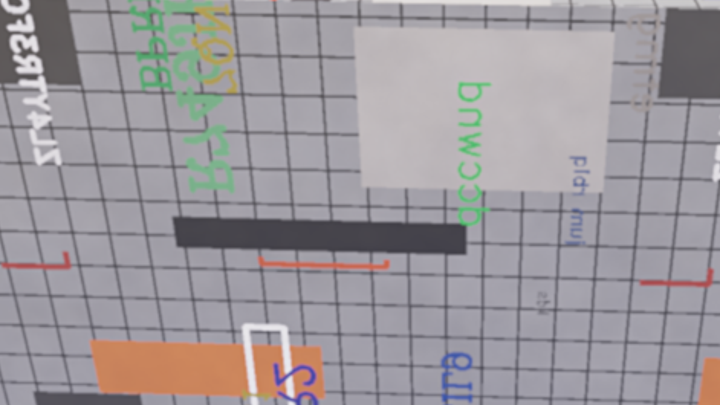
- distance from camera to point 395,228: 57.7 cm
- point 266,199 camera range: 58.1 cm
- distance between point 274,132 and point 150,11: 8.9 cm
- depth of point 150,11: 54.2 cm
